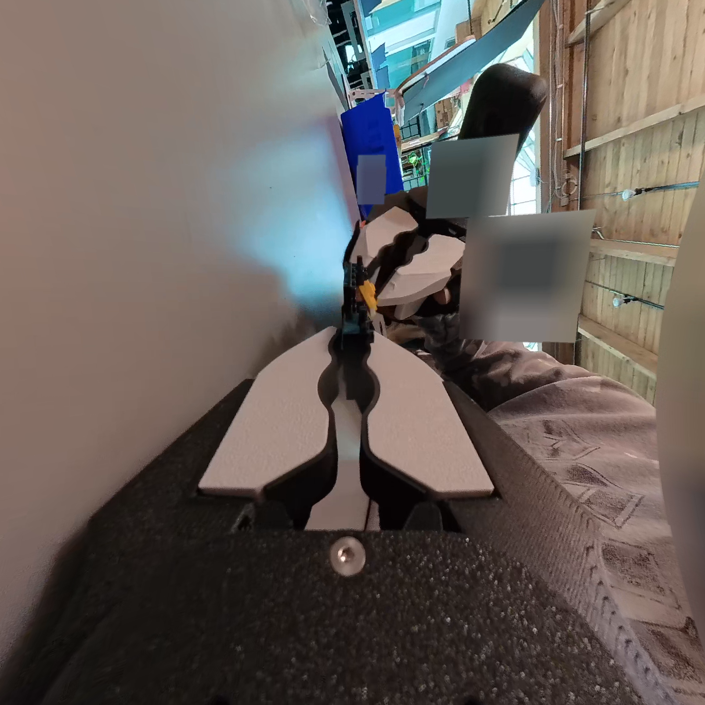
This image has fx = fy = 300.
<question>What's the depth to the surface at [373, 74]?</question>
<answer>roughly 3.193 metres</answer>
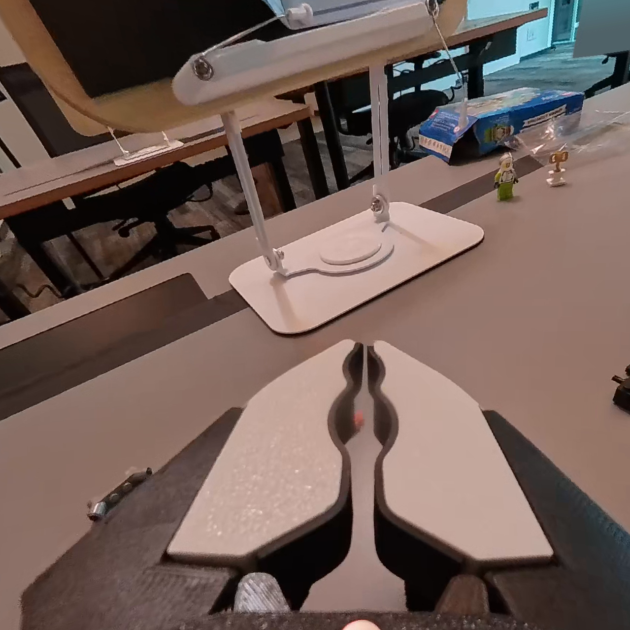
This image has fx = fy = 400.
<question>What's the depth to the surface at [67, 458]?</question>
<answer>roughly 0.275 metres</answer>
